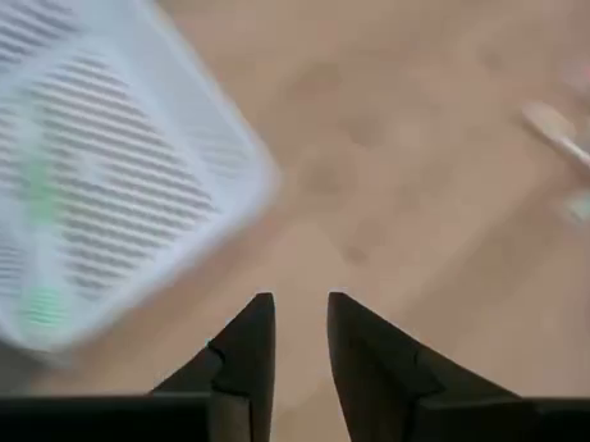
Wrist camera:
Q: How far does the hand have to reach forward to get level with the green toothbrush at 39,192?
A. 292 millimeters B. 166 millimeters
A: B. 166 millimeters
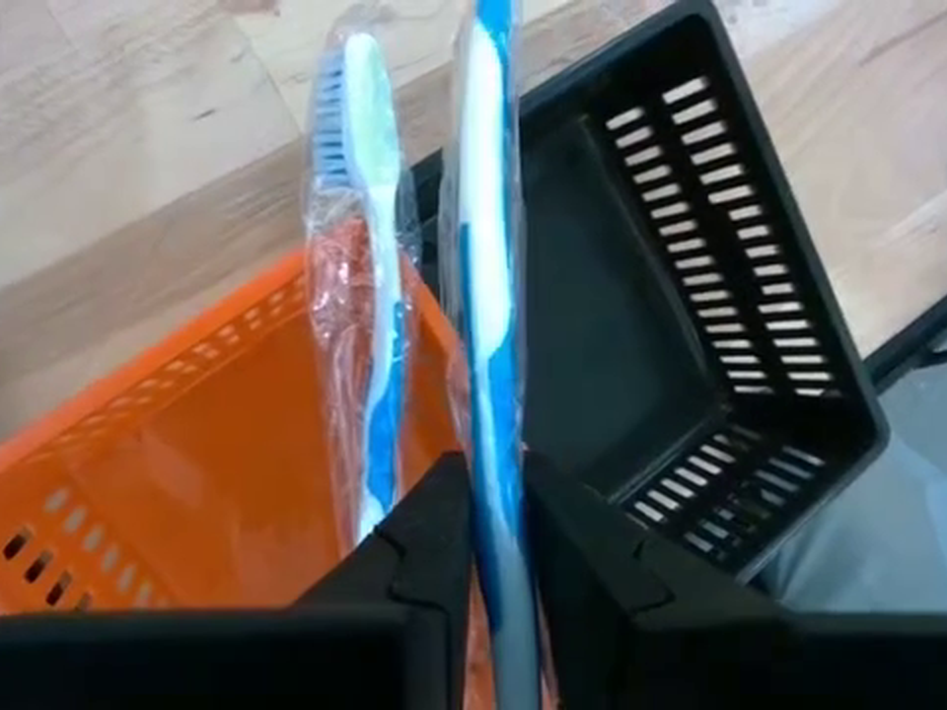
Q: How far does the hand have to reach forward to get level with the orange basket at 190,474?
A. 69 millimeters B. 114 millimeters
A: A. 69 millimeters
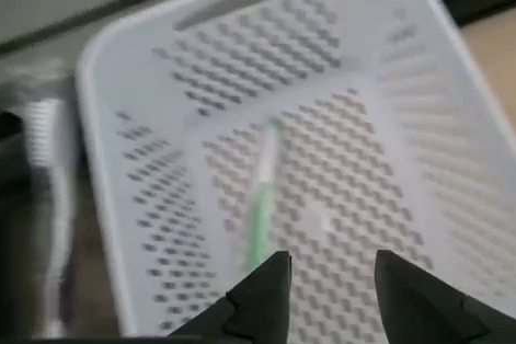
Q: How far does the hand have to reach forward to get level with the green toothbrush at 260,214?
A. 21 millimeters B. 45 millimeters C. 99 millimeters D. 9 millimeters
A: C. 99 millimeters
